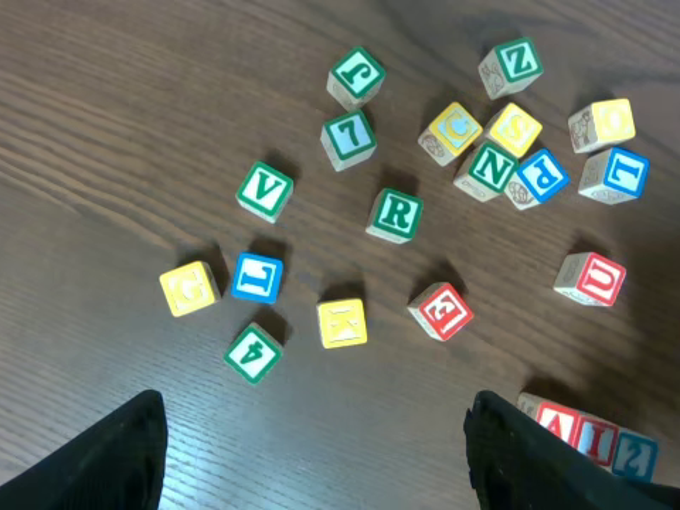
- gripper lateral delta to the animal-picture cube at column 359, row 72 (metres): 0.033 right
- TCP lateral offset to the yellow cube at column 343, row 325 (metres): 0.021 right
- the yellow cube at column 343, row 325 along-axis distance ahead of gripper (metres): 0.190
- the animal-picture cube at column 359, row 72 approach depth from fingertips (metres): 0.282
- the animal-picture cube at column 359, row 72 vertical alignment error from the gripper axis, hand camera (metres): 0.045 up
